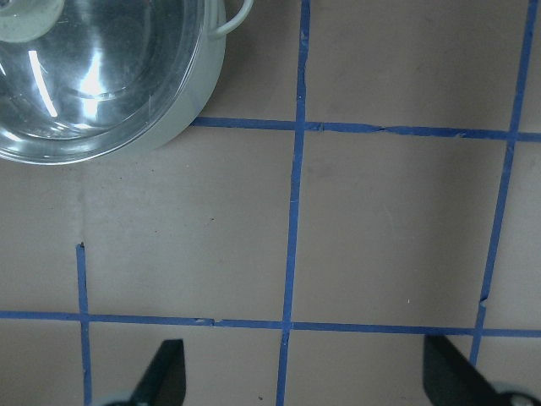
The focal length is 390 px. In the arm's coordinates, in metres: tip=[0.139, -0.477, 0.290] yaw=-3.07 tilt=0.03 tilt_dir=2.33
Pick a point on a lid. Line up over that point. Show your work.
Lid: pixel (93, 69)
Spot straight below the gripper: (278, 219)
Offset right in the image ≈ -0.177 m
Offset up in the image ≈ 0.159 m
Image right, in the arm's axes = (cos(yaw), sin(yaw)) = (cos(-3.07), sin(-3.07)) = (-0.997, -0.072)
Image up, in the arm's axes = (-sin(yaw), cos(yaw)) = (0.072, -0.997)
Move = offset right × image right + offset up × image up = -0.177 × (-0.997, -0.072) + 0.159 × (0.072, -0.997) = (0.188, -0.146) m
Target = tip + move = (0.139, -0.477) + (0.188, -0.146) = (0.327, -0.623) m
Distance to move = √(0.188² + (-0.146)²) = 0.238 m
Lined up to begin with (within 0.02 m)? 0.238 ≥ 0.02, so no
